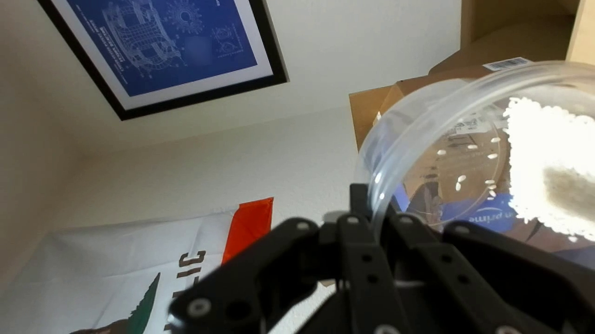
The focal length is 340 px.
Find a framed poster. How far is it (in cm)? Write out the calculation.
Position in the image: (172, 54)
Edges: (79, 60), (280, 60)
Size in the image = 280 − 79 = 201 px
True size ≈ 78.0 cm
Distance = focal length × true size / size in the image = 340 × 78.0 / 201 = 131.9 cm
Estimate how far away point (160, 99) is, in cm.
141.7
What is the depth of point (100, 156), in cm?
157.2
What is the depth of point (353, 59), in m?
1.328
